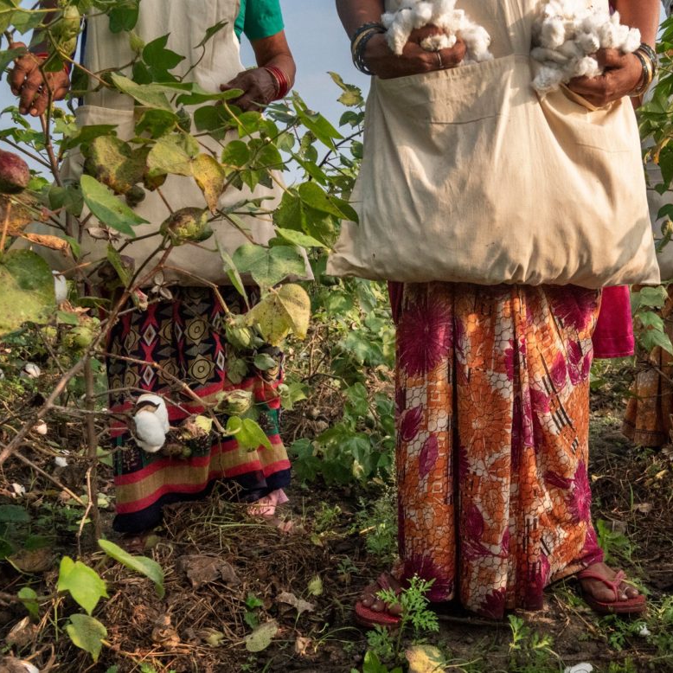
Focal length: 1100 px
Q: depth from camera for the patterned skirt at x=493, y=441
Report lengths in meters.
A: Relative to the camera, the patterned skirt at x=493, y=441 sits at a depth of 1.9 m.
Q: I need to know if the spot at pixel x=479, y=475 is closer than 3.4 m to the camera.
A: Yep.
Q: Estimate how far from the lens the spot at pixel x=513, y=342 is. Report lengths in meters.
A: The photo places the spot at pixel x=513, y=342 at a depth of 1.9 m.
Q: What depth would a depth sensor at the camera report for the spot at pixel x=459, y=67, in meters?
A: From where the picture was taken, the spot at pixel x=459, y=67 is about 1.8 m away.
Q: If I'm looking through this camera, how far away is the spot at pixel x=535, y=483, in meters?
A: The distance between the lens and the spot at pixel x=535, y=483 is 2.0 m.
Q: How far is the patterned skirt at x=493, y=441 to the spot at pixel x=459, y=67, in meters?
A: distance from the patterned skirt at x=493, y=441 to the spot at pixel x=459, y=67 is roughly 0.6 m
